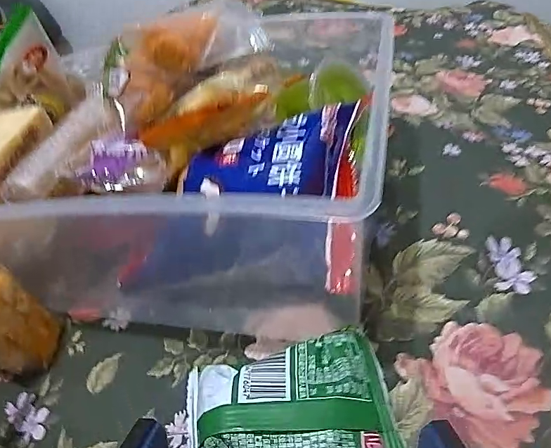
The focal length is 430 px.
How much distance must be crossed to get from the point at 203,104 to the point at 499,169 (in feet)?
0.490

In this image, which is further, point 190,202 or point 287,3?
point 287,3

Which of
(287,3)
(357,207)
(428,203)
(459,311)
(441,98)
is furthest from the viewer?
(287,3)

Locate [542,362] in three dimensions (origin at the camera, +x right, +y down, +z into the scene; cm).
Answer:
(9.6, 4.5, 12.8)

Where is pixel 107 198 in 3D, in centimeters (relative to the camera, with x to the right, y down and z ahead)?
(-5.0, -0.9, 12.3)

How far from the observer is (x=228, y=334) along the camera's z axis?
0.534 feet

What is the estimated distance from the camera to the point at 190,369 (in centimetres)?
15.1

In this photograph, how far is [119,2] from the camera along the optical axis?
1361mm

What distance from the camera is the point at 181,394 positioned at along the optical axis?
14.4 cm

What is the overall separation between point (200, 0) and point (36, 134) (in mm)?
481

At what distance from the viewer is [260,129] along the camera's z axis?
0.168 m

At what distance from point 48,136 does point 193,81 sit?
7.8 cm

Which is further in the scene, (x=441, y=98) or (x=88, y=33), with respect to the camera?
(x=88, y=33)

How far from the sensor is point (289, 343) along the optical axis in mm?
156

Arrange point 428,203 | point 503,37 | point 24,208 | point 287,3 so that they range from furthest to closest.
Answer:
point 287,3 > point 503,37 > point 428,203 > point 24,208

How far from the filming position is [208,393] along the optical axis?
11.7 cm

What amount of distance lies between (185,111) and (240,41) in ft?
0.149

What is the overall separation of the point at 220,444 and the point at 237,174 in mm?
88

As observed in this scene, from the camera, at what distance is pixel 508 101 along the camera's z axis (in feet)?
0.921

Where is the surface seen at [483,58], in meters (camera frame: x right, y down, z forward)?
(0.187, -0.164, 0.354)

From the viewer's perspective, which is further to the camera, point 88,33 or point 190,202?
point 88,33

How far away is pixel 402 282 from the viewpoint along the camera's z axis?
0.167 meters

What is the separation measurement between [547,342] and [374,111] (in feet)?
0.337
